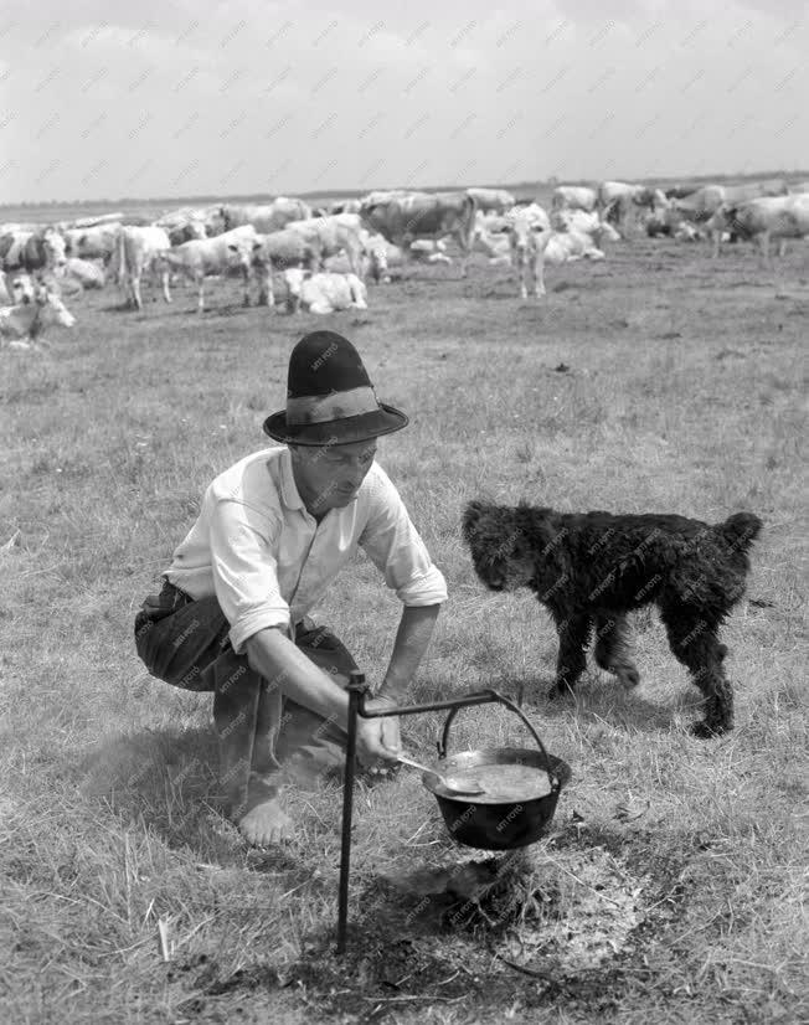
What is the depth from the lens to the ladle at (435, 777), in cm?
298.0
